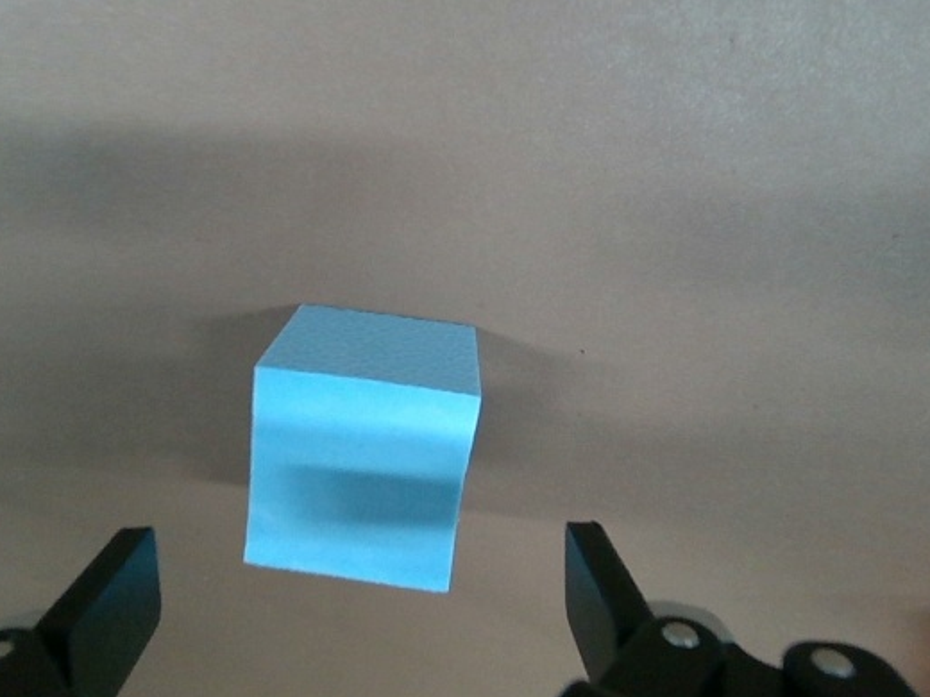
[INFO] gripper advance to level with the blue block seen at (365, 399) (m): 0.012
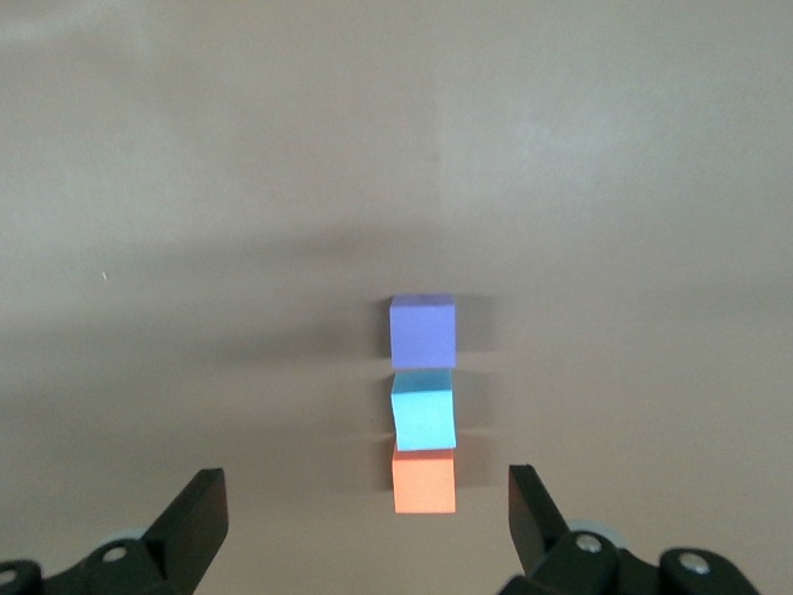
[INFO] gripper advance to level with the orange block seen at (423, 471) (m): 0.299
